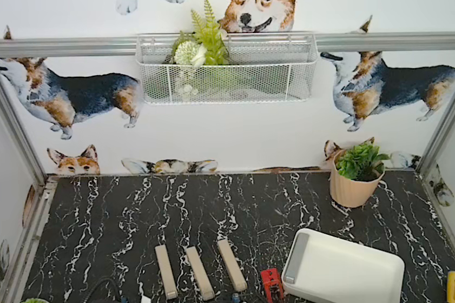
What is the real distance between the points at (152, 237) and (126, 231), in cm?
7.8
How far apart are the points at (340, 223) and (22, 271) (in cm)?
85.9
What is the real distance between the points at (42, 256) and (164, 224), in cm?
32.9
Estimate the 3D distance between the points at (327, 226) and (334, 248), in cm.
9.6
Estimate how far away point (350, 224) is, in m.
1.12
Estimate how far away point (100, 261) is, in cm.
104.8
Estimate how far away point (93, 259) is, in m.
1.05
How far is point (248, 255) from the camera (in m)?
1.05
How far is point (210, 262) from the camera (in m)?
1.04
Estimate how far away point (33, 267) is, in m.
1.04
